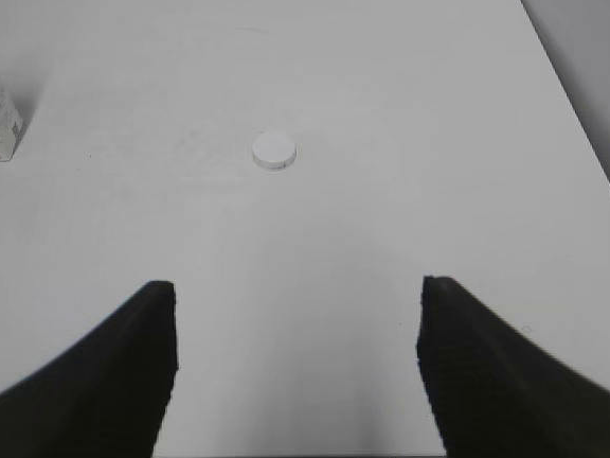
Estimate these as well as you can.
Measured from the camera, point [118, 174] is 449 millimeters away.
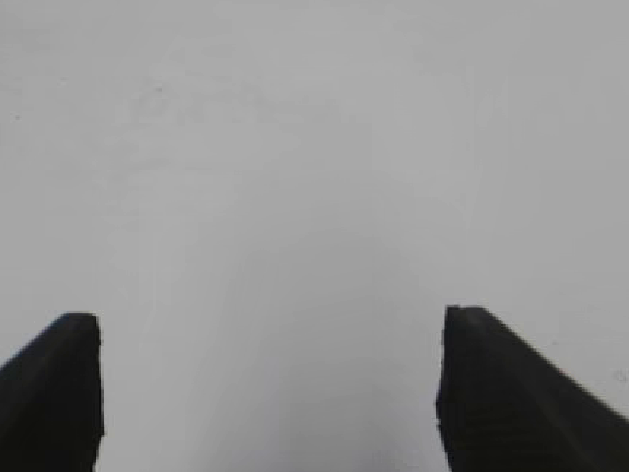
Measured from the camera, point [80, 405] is 106 millimeters away.
